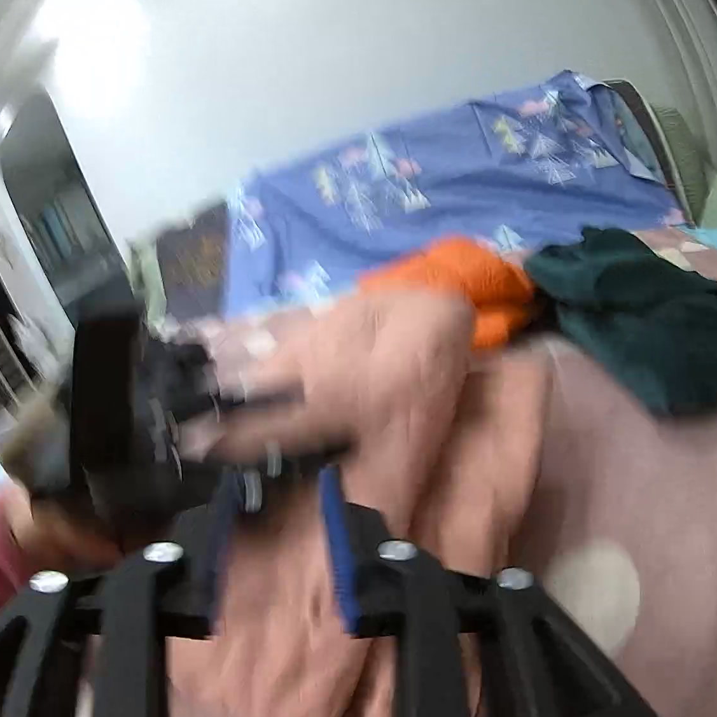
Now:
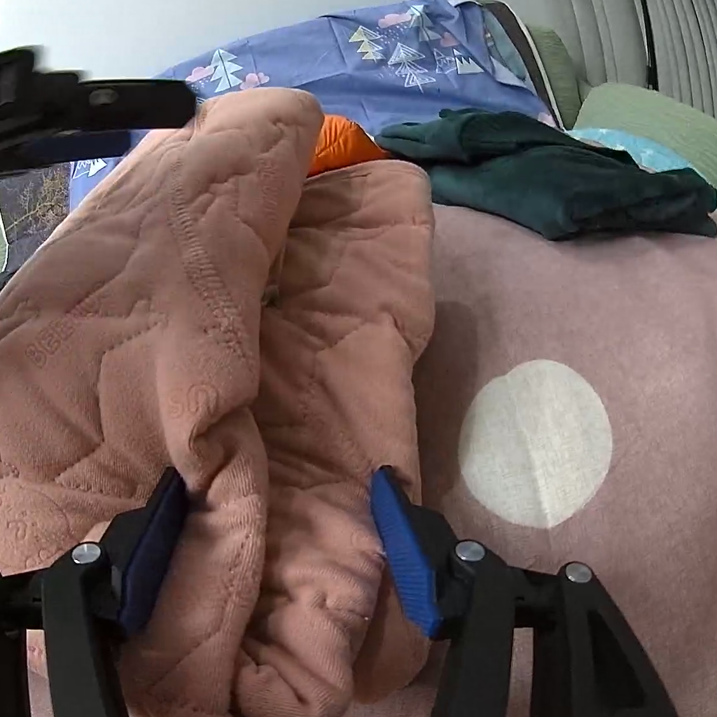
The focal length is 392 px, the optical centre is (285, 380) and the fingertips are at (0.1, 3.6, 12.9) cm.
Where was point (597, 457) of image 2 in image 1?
[621, 631]
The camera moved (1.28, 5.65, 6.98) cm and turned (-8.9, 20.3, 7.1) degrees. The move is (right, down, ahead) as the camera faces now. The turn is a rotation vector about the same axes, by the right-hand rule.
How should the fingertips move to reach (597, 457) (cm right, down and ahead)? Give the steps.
In image 1: (621, 631)
Lens distortion: too large to triangulate
Estimated depth ≈ 11.2 cm
Right of the camera ≈ 11.9 cm
Down from the camera ≈ 2.9 cm
Offset = (right, down, depth) - fingertips = (11.9, 2.9, 11.2) - (0.1, 3.6, 12.9) = (11.8, -0.7, -1.7) cm
Between the fingers? no
